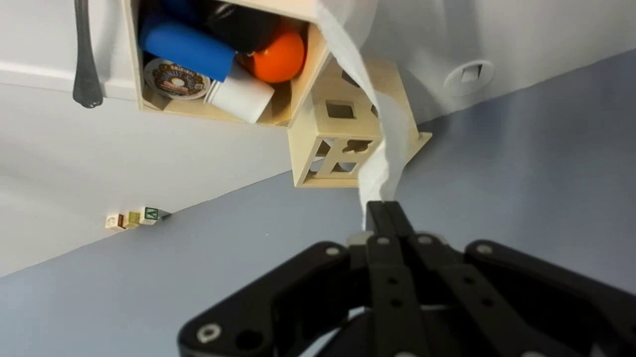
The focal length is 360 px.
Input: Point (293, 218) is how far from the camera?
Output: 73.7 cm
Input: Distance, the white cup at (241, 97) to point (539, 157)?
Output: 50.7 cm
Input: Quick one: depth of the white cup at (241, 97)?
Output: 28.8 cm
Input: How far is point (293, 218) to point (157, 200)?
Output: 32.1 cm
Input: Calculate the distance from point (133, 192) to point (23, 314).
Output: 54.5 cm
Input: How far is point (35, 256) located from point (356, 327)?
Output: 120.1 cm
